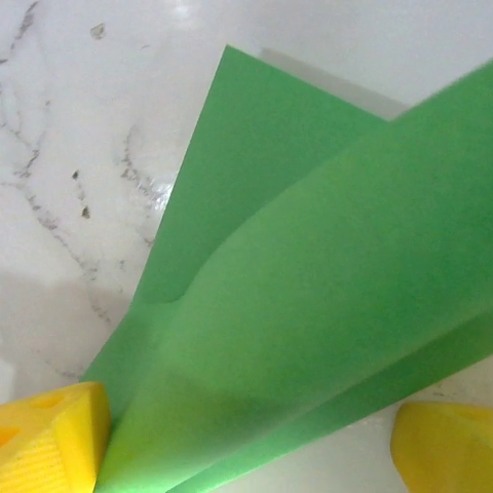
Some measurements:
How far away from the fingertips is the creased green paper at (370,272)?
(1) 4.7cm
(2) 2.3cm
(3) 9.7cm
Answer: 1
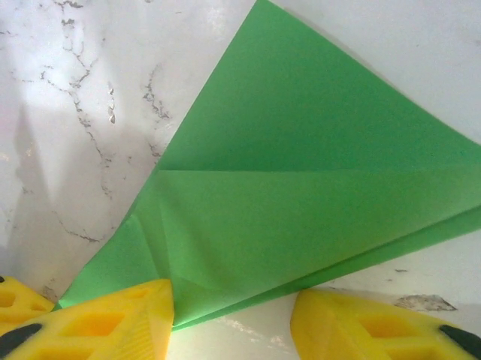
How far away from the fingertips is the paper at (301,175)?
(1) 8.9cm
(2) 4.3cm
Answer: 2
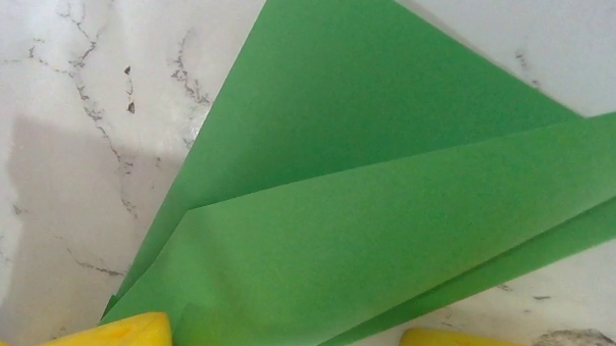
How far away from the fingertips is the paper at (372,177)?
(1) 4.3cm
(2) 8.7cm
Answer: 1
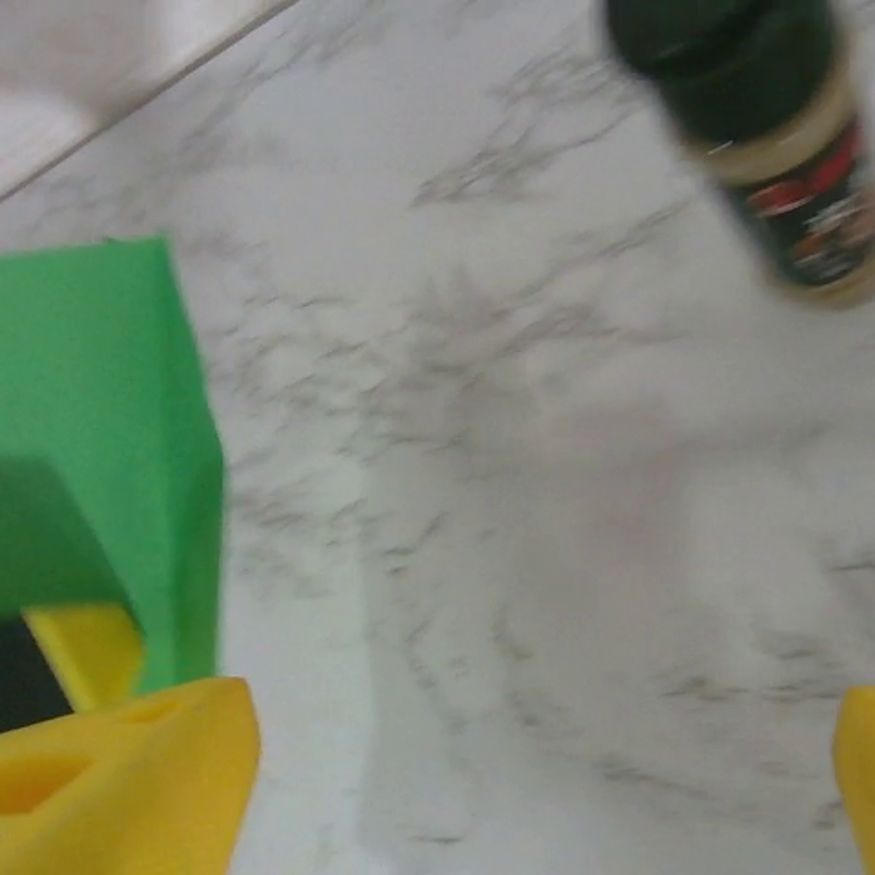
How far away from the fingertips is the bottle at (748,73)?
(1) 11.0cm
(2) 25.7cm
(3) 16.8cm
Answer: 1
